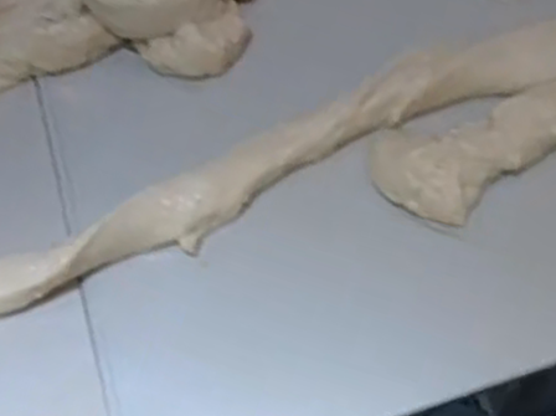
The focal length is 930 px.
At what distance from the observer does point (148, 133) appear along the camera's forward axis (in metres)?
0.66

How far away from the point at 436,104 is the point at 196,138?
189 mm

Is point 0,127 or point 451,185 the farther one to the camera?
point 0,127

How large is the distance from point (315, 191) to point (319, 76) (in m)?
0.15

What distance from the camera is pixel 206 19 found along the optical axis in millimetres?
616

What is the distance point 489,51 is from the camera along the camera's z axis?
562 millimetres

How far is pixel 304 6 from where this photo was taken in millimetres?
691

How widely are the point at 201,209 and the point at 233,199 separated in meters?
0.02

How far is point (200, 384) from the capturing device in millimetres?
515

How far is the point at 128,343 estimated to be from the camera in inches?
20.95

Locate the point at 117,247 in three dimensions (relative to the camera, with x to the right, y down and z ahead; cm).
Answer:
(-9.2, 2.3, 53.7)

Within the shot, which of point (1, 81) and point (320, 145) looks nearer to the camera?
point (320, 145)

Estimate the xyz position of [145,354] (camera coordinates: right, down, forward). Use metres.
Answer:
(-0.075, 0.083, 0.527)

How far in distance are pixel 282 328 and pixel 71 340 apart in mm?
121

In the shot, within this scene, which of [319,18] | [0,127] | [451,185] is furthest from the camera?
[319,18]

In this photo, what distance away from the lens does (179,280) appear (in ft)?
1.80

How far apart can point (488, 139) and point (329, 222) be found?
10.6cm

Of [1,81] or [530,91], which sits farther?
[1,81]

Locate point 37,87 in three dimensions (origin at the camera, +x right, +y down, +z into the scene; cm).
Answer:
(-16.2, -8.1, 63.7)

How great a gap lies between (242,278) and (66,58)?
0.21 m

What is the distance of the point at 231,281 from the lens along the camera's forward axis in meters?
0.55

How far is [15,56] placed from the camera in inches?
24.99

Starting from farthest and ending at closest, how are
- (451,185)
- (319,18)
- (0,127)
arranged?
(319,18) → (0,127) → (451,185)
